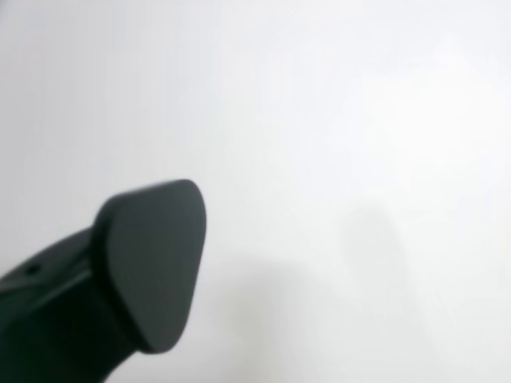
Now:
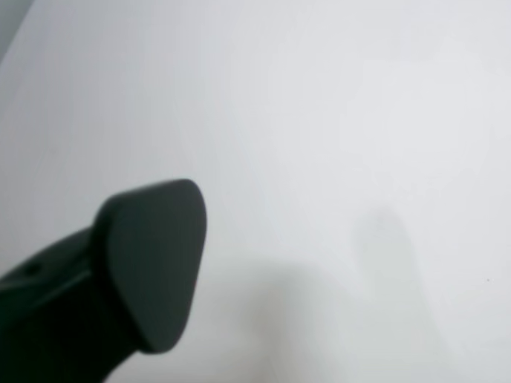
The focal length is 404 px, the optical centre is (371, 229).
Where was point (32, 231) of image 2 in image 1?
[15, 227]
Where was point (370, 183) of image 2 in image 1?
[362, 187]
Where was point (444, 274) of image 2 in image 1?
[432, 277]
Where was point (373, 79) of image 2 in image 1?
[366, 85]
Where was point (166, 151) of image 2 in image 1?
[156, 150]
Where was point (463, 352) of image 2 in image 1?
[450, 353]
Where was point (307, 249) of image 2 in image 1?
[298, 250]
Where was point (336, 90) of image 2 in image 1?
[329, 95]
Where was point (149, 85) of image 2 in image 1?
[141, 84]
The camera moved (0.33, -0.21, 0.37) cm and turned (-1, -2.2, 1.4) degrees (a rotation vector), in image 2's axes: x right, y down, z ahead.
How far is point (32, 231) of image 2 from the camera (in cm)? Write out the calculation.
Match in image 1: (15, 227)
Lens distortion: small
With the camera's turn undone = (15, 227) rotated by (1, 2.2, -1.4) degrees = (42, 228)
Disparity in x = 42 - 32 = 10 px
Pixels from centre = 42 - 371 = -329 px
Depth = (focal length × move right - pixels from centre × move ahead) / disparity = (404 × 0.33 - (-329) × 0.37) / 10 = (133.32 - (-121.73)) / 10 = 255.05 / 10 = 25.5 cm
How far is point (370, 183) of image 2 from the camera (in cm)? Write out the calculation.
Match in image 1: (362, 187)
Lens distortion: small
With the camera's turn undone = (362, 187) rotated by (1, 2.2, -1.4) degrees = (376, 180)
Disparity in x = 376 - 370 = 6 px, too small to triangulate
Depth by eye ≈ 23.8 cm
